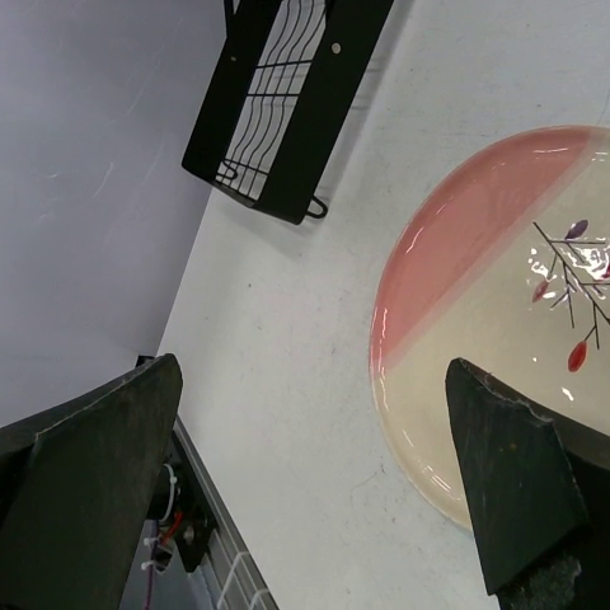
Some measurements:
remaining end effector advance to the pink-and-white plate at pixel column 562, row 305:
0.07 m
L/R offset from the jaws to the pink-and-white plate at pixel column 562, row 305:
Right by 0.12 m
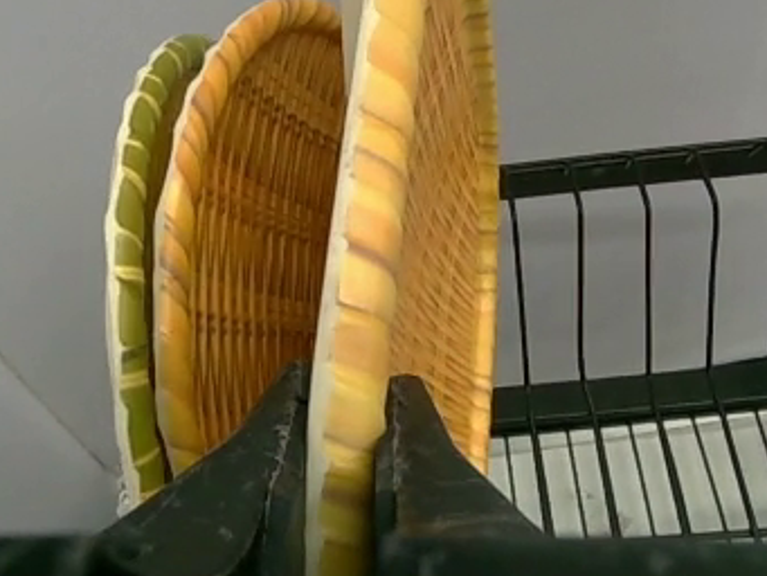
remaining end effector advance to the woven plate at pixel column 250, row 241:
0.06 m
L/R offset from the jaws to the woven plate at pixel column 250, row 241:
Left by 0.03 m
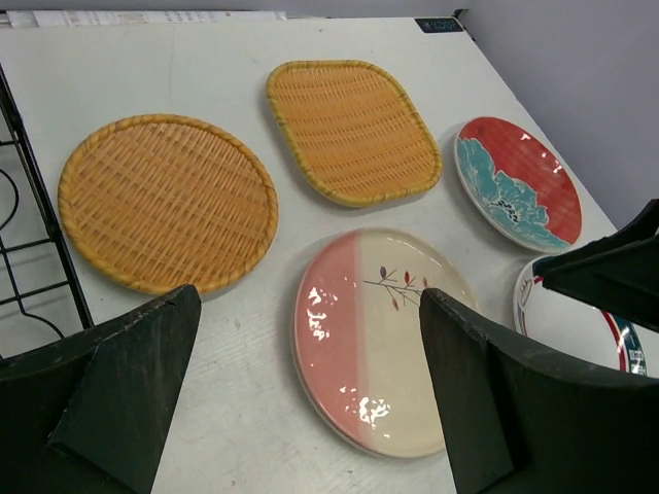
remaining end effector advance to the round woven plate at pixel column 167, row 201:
0.18 m
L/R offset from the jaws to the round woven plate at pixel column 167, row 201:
Left by 0.13 m
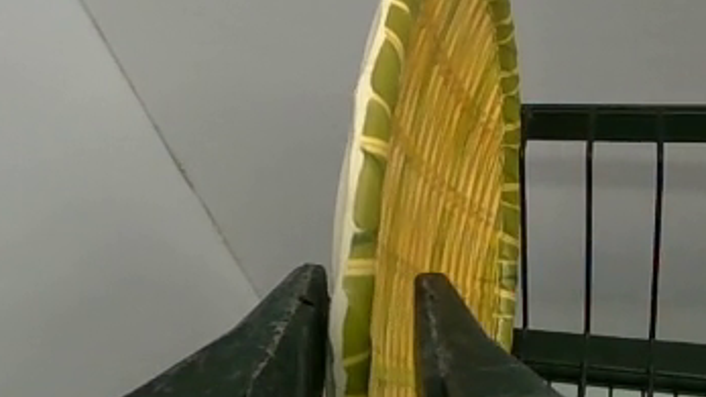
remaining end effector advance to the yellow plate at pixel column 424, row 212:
0.03 m
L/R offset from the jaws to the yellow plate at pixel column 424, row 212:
Right by 0.01 m
